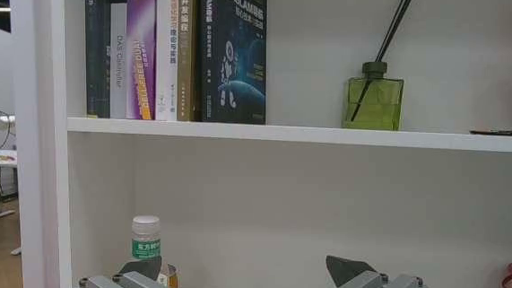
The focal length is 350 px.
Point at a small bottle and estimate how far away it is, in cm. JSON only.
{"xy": [373, 104], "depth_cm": 58.7}
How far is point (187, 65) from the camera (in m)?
0.46
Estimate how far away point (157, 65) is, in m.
0.49
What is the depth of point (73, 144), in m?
0.47
